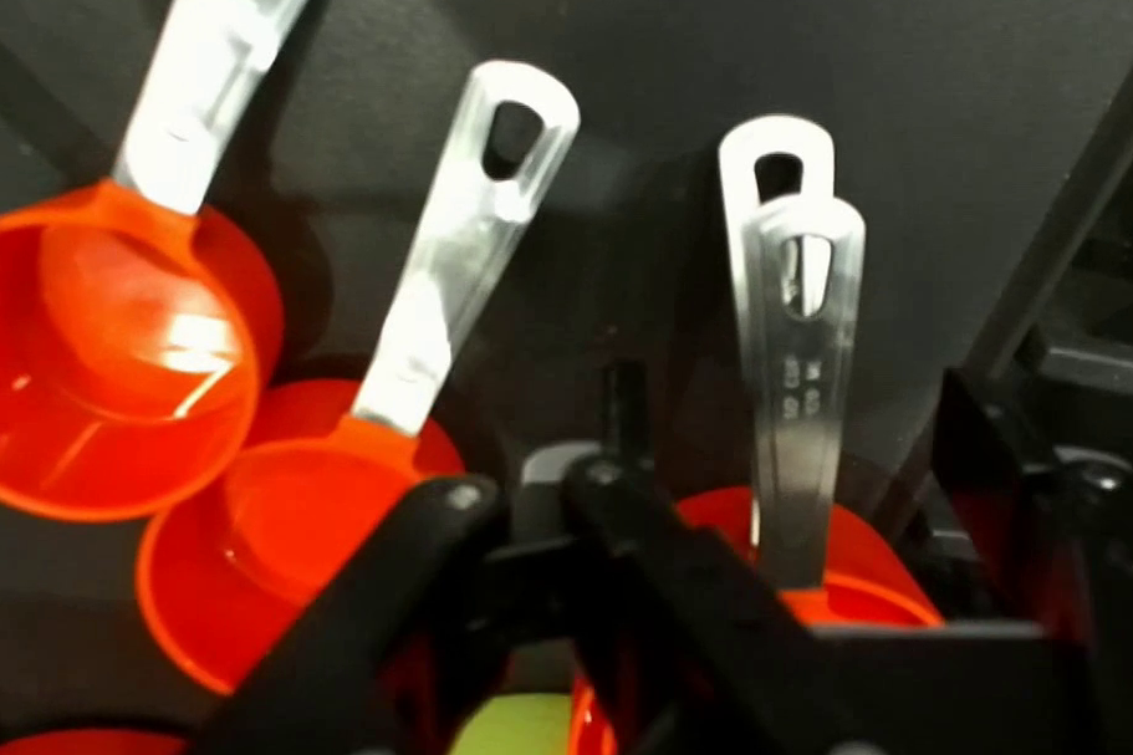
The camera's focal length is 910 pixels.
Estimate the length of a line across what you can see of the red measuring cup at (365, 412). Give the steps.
Actual size ≈ 13.2 cm
Edge pixels: (183, 669), (577, 116)
Size in the image = √((577 − 183)² + (669 − 116)²) = 679 px
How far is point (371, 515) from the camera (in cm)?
20.9
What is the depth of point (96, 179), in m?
0.170
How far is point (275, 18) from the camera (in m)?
0.138
